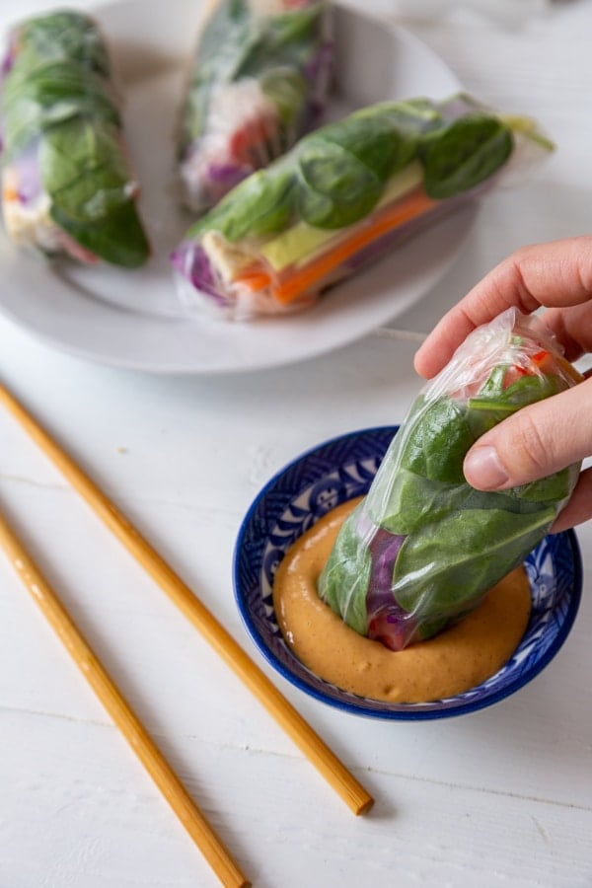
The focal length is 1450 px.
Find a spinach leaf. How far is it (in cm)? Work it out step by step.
Pixel: (463, 558)
Endpoints: (396, 596), (554, 509)
Size in the image = sqrt((554 - 396)**2 + (596 - 509)**2) = 180 px
Real size ~ 4.5 cm
Distance = focal length * real size / size in the image = 1450 * 4.5 / 180 = 36.2 cm
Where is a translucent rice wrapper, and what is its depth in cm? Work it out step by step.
Pixel: (346, 201)
Endpoints: (178, 290), (527, 118)
Size in the image = sqrt((527 - 178)**2 + (290 - 118)**2) = 389 px
Real size ~ 13.2 cm
Distance = focal length * real size / size in the image = 1450 * 13.2 / 389 = 49.2 cm
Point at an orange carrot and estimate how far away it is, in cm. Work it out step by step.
Pixel: (352, 246)
Endpoints: (275, 297), (425, 194)
Size in the image = sqrt((425 - 275)**2 + (297 - 194)**2) = 182 px
Real size ~ 6.2 cm
Distance = focal length * real size / size in the image = 1450 * 6.2 / 182 = 49.4 cm
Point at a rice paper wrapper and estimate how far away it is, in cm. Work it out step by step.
Pixel: (434, 501)
Endpoints: (372, 637), (538, 321)
Size in the image = sqrt((538 - 372)**2 + (637 - 321)**2) = 357 px
Real size ~ 8.9 cm
Distance = focal length * real size / size in the image = 1450 * 8.9 / 357 = 36.1 cm
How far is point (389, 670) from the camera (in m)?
0.384
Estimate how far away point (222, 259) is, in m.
0.486
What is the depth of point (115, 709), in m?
0.394
